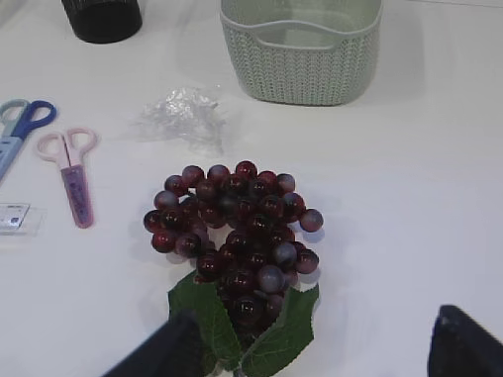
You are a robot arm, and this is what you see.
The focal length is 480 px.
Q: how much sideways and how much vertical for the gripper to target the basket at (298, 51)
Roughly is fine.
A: 0.01 m to the left, 0.03 m up
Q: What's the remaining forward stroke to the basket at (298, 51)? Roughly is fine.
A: 0.38 m
